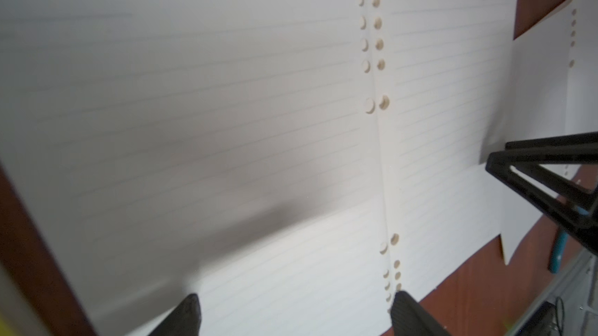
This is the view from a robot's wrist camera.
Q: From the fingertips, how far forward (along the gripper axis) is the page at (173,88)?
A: 2.7 centimeters from the fingertips.
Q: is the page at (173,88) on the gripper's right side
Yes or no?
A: No.
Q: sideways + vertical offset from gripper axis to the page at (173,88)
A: Go 4.7 centimeters left and 7.3 centimeters up.
